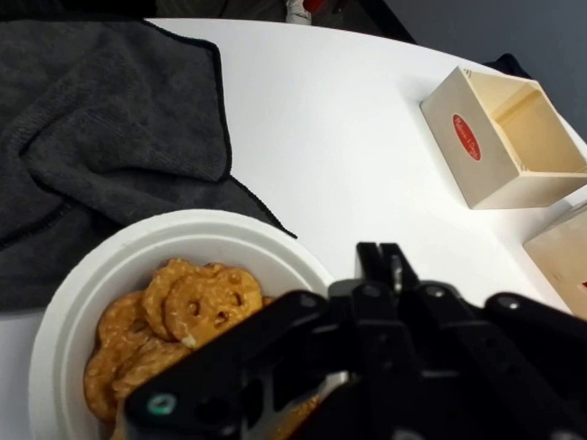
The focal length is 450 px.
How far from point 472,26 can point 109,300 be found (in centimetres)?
185.7

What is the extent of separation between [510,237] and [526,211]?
2.10 inches

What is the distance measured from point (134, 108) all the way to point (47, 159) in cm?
7.3

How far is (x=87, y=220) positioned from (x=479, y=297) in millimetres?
310

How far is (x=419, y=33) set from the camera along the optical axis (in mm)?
1901

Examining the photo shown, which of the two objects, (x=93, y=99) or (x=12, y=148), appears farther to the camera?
(x=93, y=99)

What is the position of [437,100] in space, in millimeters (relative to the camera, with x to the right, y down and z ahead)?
(149, -124, 466)

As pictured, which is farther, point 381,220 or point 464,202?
point 464,202

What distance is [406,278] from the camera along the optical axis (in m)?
0.139

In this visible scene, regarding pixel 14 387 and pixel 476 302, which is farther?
pixel 476 302

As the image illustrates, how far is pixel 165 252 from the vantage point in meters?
0.229

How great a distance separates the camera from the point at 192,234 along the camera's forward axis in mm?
233

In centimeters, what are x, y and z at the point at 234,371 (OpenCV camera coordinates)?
(-1.2, 3.2, 9.3)

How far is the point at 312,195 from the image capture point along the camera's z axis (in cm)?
35.7

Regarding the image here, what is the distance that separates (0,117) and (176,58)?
136 mm

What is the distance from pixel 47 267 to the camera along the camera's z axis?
8.78 inches

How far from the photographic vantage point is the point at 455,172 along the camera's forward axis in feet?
1.475

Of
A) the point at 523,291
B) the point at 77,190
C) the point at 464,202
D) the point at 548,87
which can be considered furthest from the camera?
the point at 548,87

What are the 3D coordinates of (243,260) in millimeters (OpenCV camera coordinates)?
(-28, 23, 251)

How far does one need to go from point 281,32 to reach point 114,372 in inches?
14.05

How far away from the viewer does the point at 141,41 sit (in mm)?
345

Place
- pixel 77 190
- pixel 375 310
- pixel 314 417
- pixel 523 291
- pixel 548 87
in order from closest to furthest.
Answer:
pixel 314 417, pixel 375 310, pixel 77 190, pixel 523 291, pixel 548 87

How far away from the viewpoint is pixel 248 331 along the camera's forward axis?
0.107 metres
